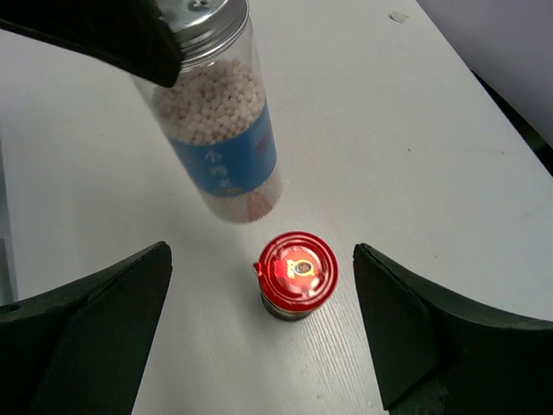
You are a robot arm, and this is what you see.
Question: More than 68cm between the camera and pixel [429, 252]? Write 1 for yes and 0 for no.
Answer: 0

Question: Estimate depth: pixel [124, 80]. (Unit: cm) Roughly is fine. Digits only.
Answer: 51

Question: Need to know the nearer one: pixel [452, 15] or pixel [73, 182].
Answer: pixel [73, 182]

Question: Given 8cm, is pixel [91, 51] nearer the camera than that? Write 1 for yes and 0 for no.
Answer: 0

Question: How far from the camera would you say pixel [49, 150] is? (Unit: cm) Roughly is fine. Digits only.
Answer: 46

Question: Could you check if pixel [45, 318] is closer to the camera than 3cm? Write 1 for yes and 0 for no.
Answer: 0

